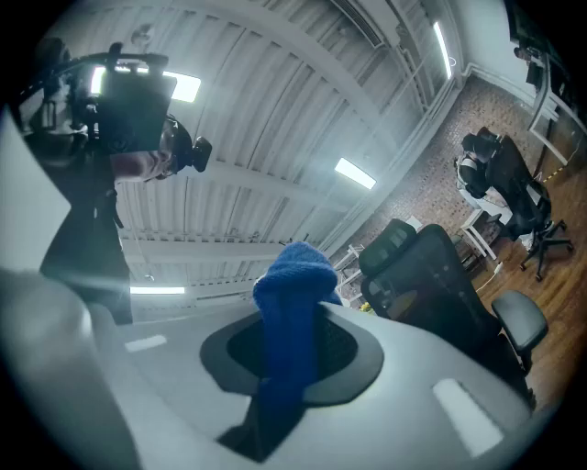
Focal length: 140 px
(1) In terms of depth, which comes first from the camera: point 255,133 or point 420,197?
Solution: point 255,133
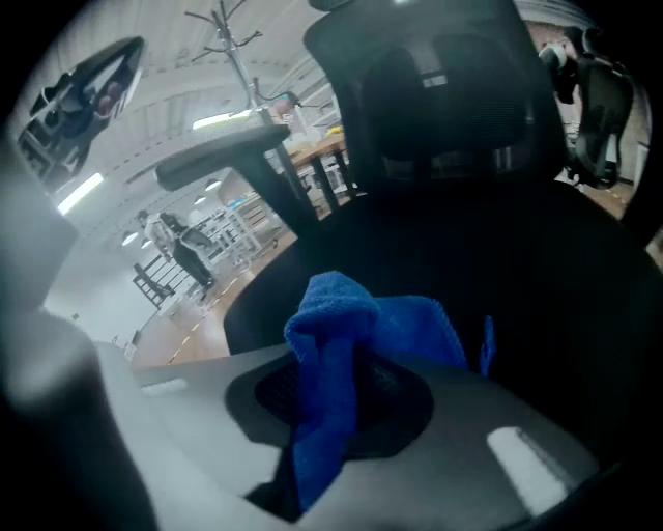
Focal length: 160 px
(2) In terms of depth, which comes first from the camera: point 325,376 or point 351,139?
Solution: point 325,376
